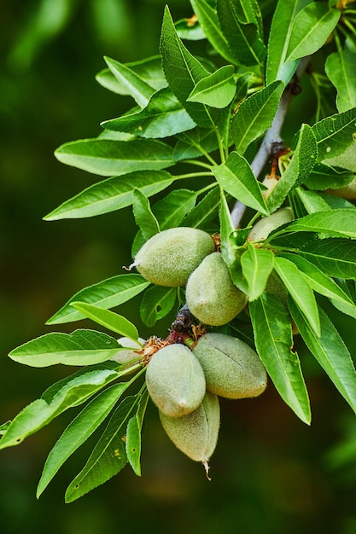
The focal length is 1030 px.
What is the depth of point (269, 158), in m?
0.529
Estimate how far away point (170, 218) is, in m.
0.520
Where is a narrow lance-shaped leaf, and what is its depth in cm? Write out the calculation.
Position in the image: (280, 352)
Edges: (261, 296), (307, 424)
Size in the image = sqrt((307 - 261)^2 + (424 - 296)^2) = 136 px
Actual size ≈ 5.8 cm
Distance = focal length * actual size / size in the image = 1030 * 5.8 / 136 = 43.9 cm
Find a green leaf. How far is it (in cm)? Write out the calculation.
Position in the image: (112, 194)
Edges: (45, 218), (170, 174)
Size in the image = sqrt((170 - 45)^2 + (218 - 174)^2) = 133 px
Actual size ≈ 6.6 cm
Distance = focal length * actual size / size in the image = 1030 * 6.6 / 133 = 51.1 cm
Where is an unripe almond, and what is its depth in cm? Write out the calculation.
Position in the image: (173, 255)
Edges: (139, 271), (211, 237)
Size in the image = sqrt((211 - 139)^2 + (271 - 237)^2) = 80 px
Actual size ≈ 3.5 cm
Distance = focal length * actual size / size in the image = 1030 * 3.5 / 80 = 45.1 cm
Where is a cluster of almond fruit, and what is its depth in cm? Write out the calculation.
Position in the image: (212, 351)
Edges: (201, 231), (207, 472)
Size in the image = sqrt((207 - 201)^2 + (472 - 231)^2) = 241 px
Actual size ≈ 10.3 cm
Distance = focal length * actual size / size in the image = 1030 * 10.3 / 241 = 44.0 cm
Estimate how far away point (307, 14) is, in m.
0.516
